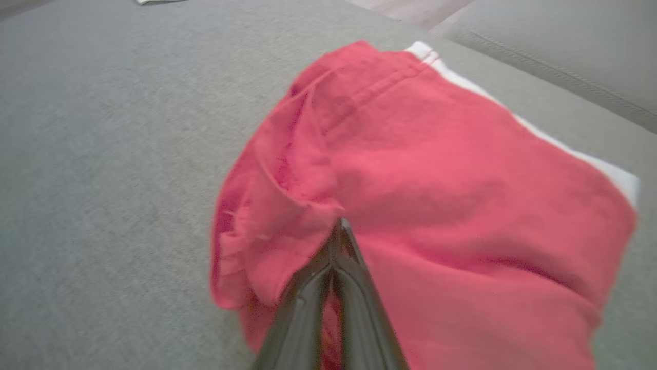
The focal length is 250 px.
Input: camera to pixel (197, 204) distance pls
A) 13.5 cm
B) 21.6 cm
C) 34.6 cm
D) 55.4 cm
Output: A) 13.5 cm
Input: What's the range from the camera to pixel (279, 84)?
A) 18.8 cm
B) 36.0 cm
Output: A) 18.8 cm
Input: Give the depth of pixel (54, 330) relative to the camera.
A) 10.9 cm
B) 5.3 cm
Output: A) 10.9 cm
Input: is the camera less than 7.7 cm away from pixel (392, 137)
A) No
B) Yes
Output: A) No
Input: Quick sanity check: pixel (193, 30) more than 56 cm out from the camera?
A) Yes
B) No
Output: B) No
